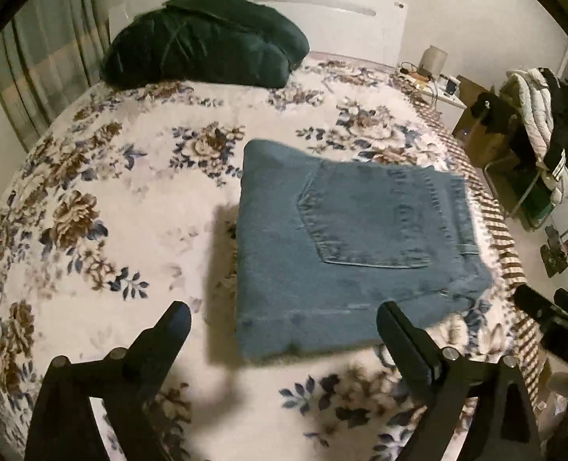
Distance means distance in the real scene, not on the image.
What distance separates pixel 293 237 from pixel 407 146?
1.963 ft

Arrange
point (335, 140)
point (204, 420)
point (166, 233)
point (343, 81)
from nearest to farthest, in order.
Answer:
point (204, 420) < point (166, 233) < point (335, 140) < point (343, 81)

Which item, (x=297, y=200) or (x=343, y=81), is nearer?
(x=297, y=200)

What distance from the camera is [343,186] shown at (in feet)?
1.06

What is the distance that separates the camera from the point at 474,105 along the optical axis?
1167 mm

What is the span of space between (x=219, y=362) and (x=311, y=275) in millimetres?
206

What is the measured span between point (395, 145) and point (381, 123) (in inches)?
4.88

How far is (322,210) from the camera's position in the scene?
30.4 cm

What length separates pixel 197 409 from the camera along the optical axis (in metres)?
0.27

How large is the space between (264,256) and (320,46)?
5.078ft

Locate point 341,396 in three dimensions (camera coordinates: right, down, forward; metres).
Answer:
(0.087, 0.250, 0.299)

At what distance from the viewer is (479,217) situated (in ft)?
1.65

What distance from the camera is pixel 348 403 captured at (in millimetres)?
293

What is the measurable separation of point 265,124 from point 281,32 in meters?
0.62

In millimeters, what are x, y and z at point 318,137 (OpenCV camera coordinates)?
(97, -261, 646)

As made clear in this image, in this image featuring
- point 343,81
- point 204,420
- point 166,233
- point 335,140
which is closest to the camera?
point 204,420

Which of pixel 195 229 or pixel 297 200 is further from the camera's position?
pixel 195 229

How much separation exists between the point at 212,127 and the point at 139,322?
20.92 inches

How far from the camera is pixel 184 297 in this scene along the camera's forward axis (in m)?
0.37

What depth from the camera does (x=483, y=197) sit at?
0.55 m

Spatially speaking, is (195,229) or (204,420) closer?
(204,420)

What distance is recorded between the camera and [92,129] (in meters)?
0.63

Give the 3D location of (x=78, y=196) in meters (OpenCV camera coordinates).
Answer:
(-0.540, -0.092, 0.465)
